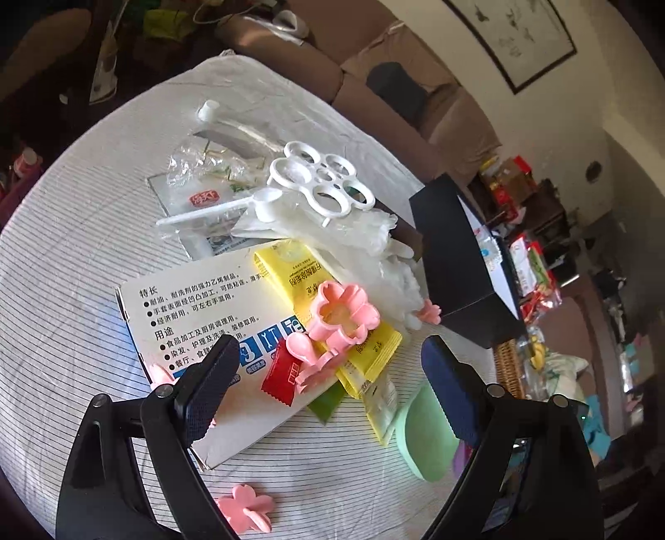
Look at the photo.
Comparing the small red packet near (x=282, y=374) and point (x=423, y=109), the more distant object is point (x=423, y=109).
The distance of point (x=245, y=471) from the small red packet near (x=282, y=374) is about 0.082 m.
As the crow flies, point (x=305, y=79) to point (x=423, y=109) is 0.881 m.
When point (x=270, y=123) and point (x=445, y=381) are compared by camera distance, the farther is point (x=270, y=123).
